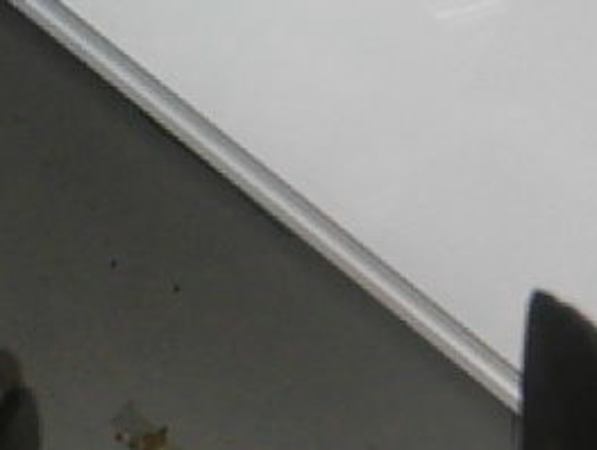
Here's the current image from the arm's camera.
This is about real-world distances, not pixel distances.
Query: distance point (60, 321) and point (21, 160)
Result: ~6.7 inches.
Query: Give me the depth of point (21, 160).
Result: ~44.8 inches.
Query: Need to know the nearer one: point (144, 376) or point (418, 14).
Result: Point (418, 14).
Query: farther from camera: point (153, 146) or point (123, 39)?
Result: Point (153, 146).
Query: What's the length of the vector from point (532, 67) to point (144, 376)?
Result: ~30.8 inches.
Query: I'd like the distance from the camera to point (60, 321).
Result: ~43.3 inches.
Query: For the log: distance between point (418, 14) and point (153, 146)?
Result: ~31.4 inches.
Query: Along the viewing direction, how far away is point (532, 67)?
Result: ~14.9 inches.
